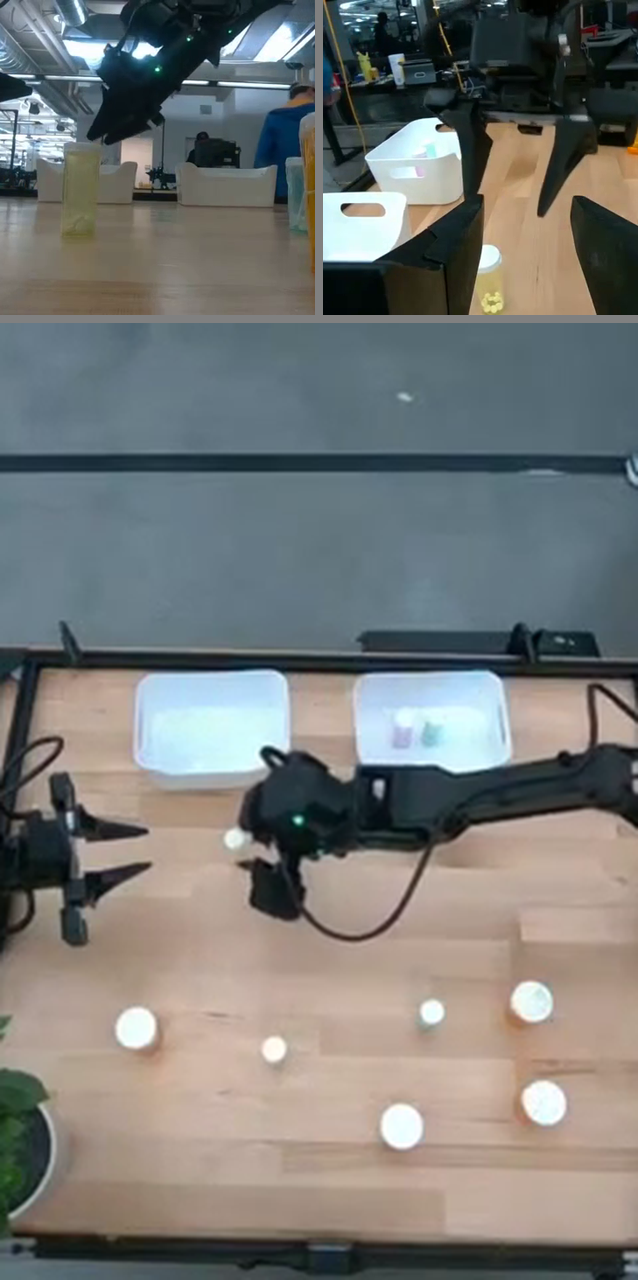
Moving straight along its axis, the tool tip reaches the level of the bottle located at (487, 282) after 3.9 in.
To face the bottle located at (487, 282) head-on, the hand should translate 1.0 in to the left and 5.1 in down.
